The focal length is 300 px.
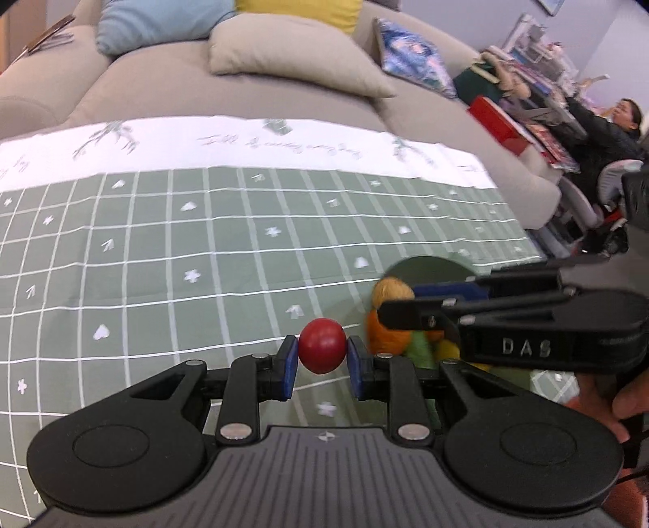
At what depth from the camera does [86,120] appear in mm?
354

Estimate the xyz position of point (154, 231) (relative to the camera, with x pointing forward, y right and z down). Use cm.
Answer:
(28.3, -18.3, -4.3)

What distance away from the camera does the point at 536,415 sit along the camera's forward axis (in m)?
0.05

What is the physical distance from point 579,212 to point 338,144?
1.50m

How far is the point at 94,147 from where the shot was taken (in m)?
0.32

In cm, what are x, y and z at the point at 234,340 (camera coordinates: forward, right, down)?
(25.1, -8.0, 6.0)

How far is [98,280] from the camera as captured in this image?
0.23m

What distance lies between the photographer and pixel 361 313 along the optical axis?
310 millimetres

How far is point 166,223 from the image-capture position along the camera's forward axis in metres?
0.29

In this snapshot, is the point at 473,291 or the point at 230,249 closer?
the point at 473,291

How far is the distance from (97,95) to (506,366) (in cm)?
72.3

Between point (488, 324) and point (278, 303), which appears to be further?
point (278, 303)

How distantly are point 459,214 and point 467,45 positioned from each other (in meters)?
1.40

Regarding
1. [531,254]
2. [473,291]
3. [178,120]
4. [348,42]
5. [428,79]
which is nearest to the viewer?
[473,291]

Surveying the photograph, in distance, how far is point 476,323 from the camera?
10.5 cm

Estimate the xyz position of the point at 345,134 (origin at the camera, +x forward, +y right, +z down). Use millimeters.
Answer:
(526, 36, -255)

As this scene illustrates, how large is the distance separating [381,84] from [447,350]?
636 millimetres

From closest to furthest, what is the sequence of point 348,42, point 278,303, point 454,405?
1. point 454,405
2. point 278,303
3. point 348,42

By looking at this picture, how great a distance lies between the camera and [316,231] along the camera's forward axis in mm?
357

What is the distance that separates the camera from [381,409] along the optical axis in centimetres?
25.6

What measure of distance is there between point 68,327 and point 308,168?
36.8cm

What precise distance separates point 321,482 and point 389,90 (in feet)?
2.56

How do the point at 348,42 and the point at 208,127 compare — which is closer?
the point at 208,127
